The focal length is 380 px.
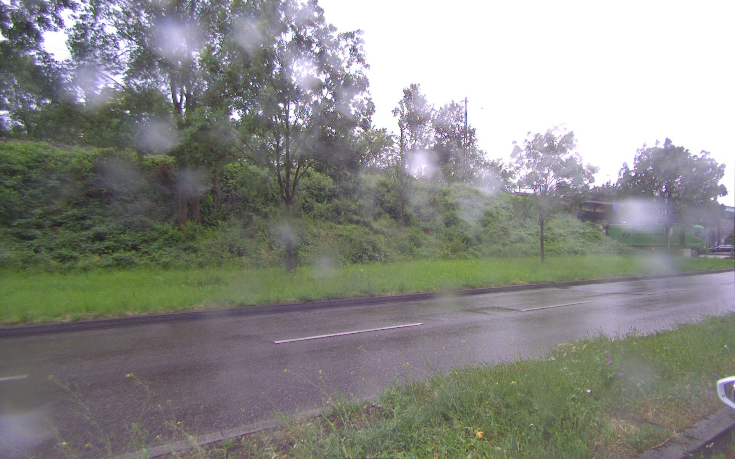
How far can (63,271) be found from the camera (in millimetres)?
12047

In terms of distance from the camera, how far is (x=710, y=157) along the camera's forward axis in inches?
1027

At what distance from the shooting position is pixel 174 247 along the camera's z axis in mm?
15392

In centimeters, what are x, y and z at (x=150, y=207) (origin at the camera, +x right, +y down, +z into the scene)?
(-972, -104, 1664)

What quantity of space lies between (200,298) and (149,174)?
13061 mm

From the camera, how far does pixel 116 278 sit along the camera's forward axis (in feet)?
36.4

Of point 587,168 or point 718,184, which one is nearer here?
point 587,168

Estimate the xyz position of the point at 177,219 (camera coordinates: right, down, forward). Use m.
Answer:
(-8.82, -0.54, 17.20)

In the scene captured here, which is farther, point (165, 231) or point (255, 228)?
point (255, 228)

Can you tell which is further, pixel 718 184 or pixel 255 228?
pixel 718 184

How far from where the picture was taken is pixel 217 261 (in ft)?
48.2

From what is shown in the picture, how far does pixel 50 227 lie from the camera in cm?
1486

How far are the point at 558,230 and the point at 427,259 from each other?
1777cm

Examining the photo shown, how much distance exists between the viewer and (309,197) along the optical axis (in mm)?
21614

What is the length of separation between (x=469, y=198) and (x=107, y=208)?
24.1 m

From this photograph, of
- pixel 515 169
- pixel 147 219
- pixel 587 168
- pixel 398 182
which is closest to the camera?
pixel 147 219

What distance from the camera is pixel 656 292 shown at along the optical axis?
38.7 feet

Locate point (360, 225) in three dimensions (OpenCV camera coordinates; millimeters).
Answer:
(-547, -393, 21653)

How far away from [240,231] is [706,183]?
30.4 meters

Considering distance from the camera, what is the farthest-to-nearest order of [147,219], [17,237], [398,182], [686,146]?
[686,146] > [398,182] > [147,219] > [17,237]

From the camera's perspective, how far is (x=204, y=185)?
16.6m

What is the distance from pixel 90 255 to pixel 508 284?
14.6 meters

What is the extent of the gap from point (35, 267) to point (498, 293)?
1542cm
